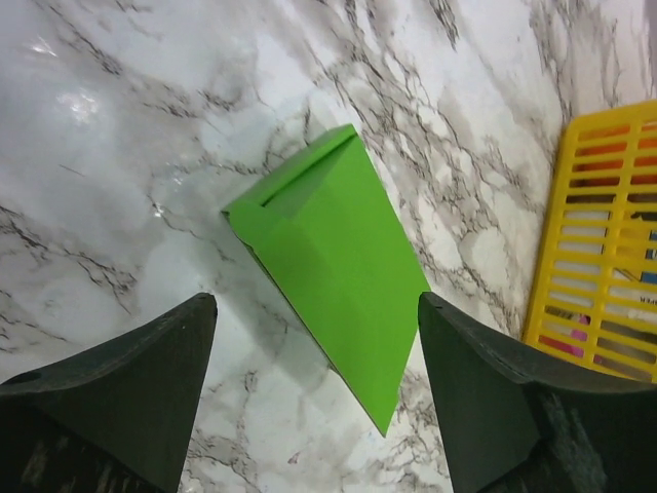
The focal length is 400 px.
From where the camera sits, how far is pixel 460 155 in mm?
306

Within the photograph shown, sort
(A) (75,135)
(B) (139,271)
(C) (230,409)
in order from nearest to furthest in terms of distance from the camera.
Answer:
1. (A) (75,135)
2. (B) (139,271)
3. (C) (230,409)

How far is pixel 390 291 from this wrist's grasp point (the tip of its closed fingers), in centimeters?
8.2

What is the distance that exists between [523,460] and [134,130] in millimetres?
186

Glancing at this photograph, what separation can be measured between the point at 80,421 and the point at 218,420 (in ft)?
0.550

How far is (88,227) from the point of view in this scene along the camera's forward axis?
0.174 meters

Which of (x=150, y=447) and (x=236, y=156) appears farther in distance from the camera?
(x=236, y=156)

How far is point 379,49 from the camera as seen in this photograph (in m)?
0.248

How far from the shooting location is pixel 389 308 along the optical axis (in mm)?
218

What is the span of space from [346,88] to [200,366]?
0.585ft

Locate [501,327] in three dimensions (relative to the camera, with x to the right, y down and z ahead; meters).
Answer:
(0.159, 0.073, 0.375)

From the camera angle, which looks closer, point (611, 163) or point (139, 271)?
point (139, 271)

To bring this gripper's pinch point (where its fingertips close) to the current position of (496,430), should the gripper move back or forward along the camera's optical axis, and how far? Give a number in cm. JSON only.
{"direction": "back", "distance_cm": 7.0}

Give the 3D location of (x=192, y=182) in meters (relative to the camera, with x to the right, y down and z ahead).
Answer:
(-0.068, -0.032, 0.196)

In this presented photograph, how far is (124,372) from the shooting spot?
84 mm

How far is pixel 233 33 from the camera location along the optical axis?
0.197m

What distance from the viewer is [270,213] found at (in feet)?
0.521

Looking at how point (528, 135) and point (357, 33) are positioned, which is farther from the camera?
point (528, 135)

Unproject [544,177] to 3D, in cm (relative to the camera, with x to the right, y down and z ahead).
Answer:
(20.2, -6.8, 37.9)

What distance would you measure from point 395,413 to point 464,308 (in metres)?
0.103

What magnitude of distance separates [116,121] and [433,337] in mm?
158

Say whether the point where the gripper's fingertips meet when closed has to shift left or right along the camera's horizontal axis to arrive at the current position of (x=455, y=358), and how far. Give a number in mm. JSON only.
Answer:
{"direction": "right", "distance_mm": 39}

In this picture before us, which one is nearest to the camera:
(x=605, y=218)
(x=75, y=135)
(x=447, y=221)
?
(x=75, y=135)

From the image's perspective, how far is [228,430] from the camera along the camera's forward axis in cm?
22.8

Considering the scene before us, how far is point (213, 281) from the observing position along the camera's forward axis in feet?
0.689

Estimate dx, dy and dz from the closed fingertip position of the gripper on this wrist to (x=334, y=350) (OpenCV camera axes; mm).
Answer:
(7, 26, 30)

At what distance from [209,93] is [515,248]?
0.296m
